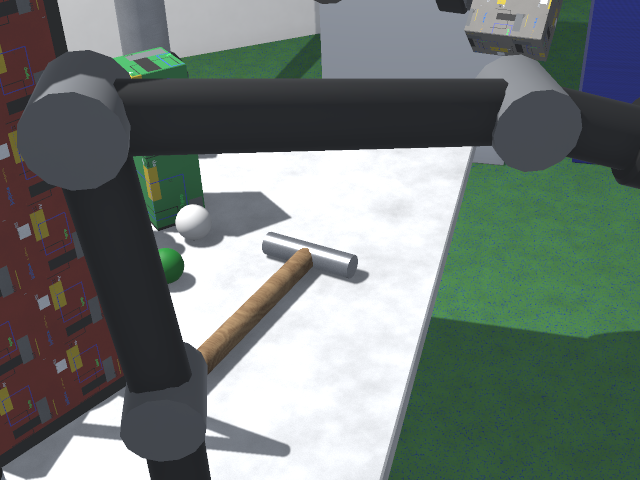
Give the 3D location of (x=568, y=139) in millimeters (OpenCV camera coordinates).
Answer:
(150, -61, 499)

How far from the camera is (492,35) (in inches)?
39.43

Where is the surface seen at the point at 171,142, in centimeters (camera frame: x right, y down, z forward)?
(-7.8, -5.1, 43.5)

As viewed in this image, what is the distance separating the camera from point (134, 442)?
1.714ft

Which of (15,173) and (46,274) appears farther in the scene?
(46,274)

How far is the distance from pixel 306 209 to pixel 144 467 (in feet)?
1.432

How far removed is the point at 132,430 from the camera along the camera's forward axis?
51.7cm

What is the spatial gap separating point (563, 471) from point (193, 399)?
1111 mm

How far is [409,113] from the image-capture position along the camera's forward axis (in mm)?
471

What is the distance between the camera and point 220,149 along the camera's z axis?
0.450m

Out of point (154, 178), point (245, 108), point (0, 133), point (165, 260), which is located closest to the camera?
point (245, 108)

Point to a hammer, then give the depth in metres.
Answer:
(275, 289), 0.864 metres

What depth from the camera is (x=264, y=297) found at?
2.792 ft

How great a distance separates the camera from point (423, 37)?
2.274 metres

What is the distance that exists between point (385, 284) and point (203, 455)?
1.252ft

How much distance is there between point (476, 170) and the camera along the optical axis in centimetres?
240.1

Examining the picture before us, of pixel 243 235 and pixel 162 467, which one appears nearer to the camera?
pixel 162 467

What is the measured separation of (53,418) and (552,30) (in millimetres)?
754
